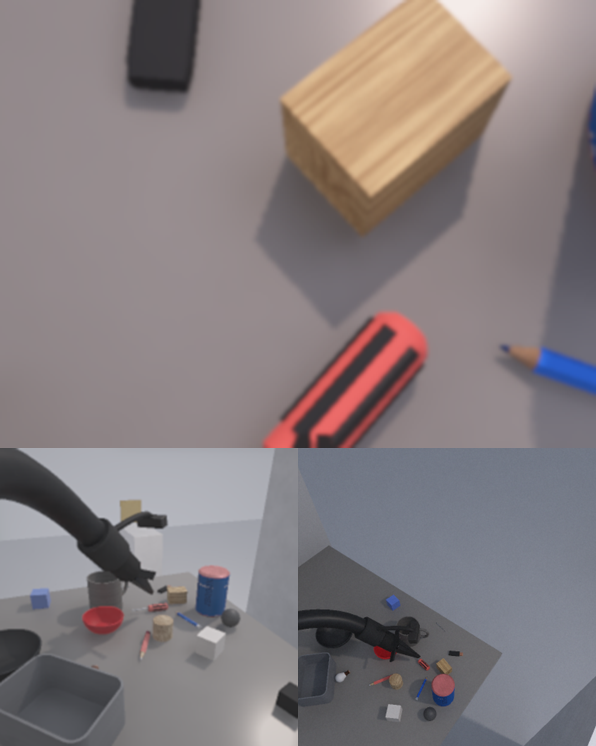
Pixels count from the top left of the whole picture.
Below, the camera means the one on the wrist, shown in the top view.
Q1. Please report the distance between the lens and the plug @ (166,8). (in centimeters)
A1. roughly 23.2 centimeters

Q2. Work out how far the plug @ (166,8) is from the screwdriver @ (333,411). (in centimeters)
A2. roughly 12.3 centimeters

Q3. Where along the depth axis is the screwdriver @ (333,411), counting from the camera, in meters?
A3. roughly 0.188 meters

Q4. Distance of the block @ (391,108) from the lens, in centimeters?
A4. roughly 19.3 centimeters

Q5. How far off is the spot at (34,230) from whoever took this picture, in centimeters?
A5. roughly 22.3 centimeters

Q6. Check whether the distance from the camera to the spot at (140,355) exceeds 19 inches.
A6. no

